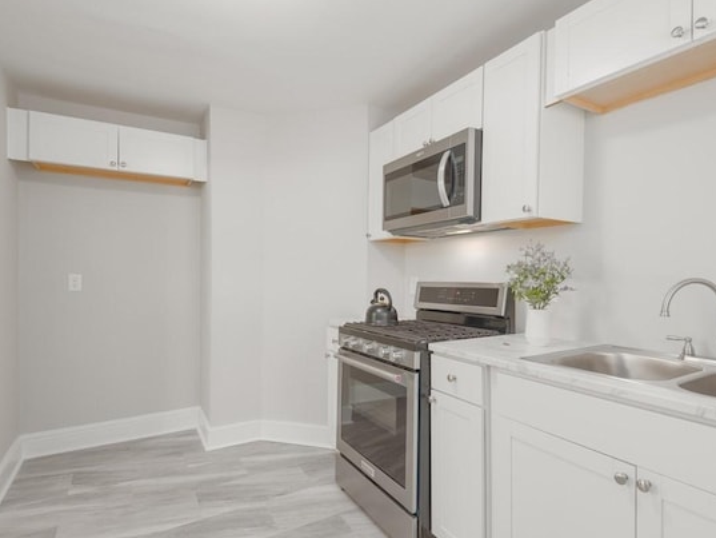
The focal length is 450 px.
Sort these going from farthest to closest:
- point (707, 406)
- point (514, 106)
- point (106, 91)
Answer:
1. point (106, 91)
2. point (514, 106)
3. point (707, 406)

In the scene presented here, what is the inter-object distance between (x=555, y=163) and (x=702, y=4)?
28.5 inches

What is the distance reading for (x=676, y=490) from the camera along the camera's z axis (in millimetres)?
1093

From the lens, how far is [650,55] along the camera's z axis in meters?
1.46

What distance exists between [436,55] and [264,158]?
1.59 metres

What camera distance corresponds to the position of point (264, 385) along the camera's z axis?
3513 millimetres

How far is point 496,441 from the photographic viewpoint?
167cm

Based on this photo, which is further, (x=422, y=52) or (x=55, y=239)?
(x=55, y=239)

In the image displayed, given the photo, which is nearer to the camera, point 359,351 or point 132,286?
point 359,351

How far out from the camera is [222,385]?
337 cm

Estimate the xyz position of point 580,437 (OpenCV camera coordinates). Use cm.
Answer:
(68, 51, 134)

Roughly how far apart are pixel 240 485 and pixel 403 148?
2.26 metres

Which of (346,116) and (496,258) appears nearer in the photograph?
(496,258)

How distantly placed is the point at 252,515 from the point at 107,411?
173 centimetres

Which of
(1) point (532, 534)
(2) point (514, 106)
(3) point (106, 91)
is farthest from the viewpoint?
(3) point (106, 91)

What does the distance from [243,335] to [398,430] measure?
174cm

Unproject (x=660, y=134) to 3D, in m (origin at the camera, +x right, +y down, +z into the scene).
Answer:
(1.21, -0.54, 1.73)

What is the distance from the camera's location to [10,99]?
297 cm

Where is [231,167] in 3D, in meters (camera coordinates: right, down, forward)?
(-0.94, -0.76, 3.41)

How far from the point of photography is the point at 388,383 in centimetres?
216

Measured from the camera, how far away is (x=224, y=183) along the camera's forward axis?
3.39m

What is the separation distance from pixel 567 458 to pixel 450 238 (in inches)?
66.5

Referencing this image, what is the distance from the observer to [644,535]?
1.16 meters
